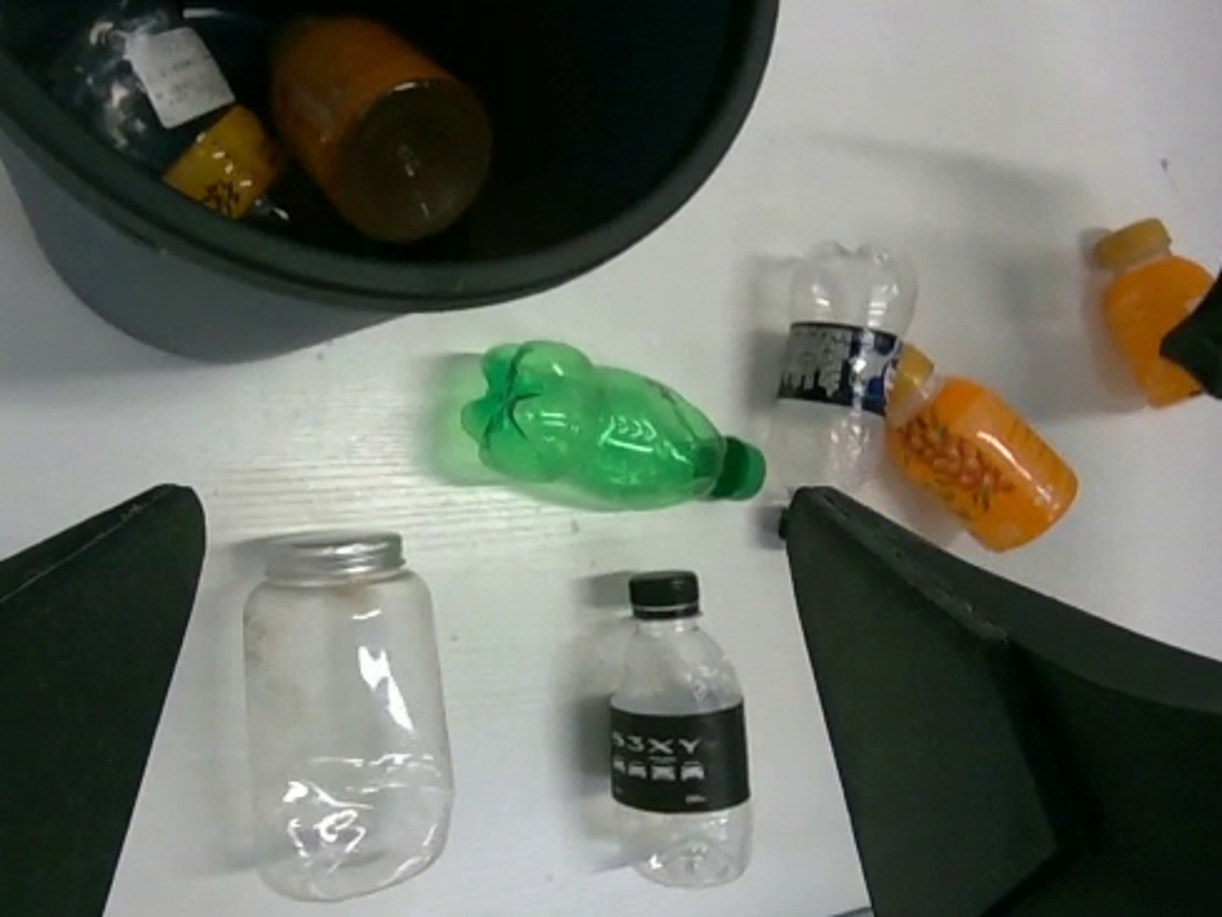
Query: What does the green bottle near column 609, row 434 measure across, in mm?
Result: About 58 millimeters.
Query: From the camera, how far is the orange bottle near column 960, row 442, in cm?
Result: About 50.5 centimeters.
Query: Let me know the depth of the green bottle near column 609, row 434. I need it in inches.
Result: About 16.6 inches.
